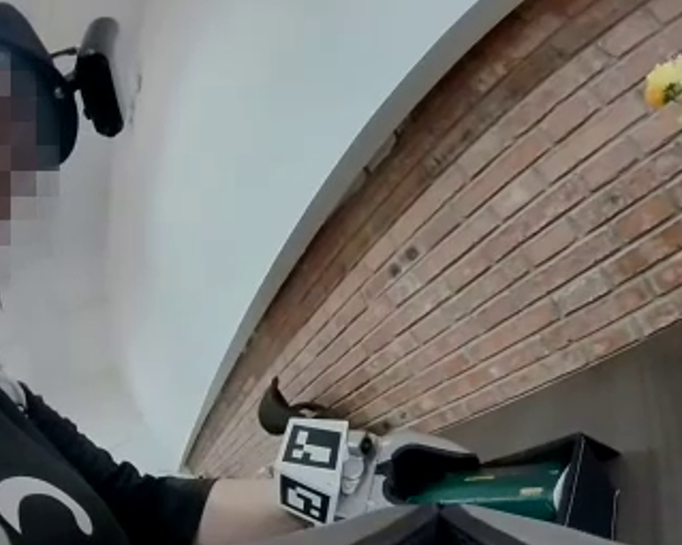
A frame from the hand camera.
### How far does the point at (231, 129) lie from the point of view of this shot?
Approximately 0.985 meters

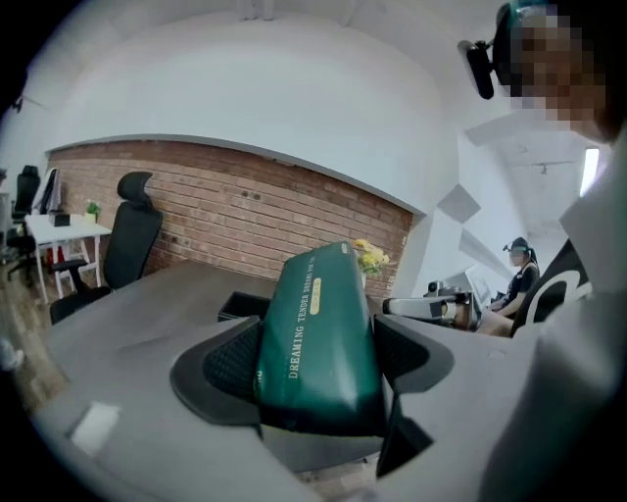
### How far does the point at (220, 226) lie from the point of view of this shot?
Approximately 0.723 meters

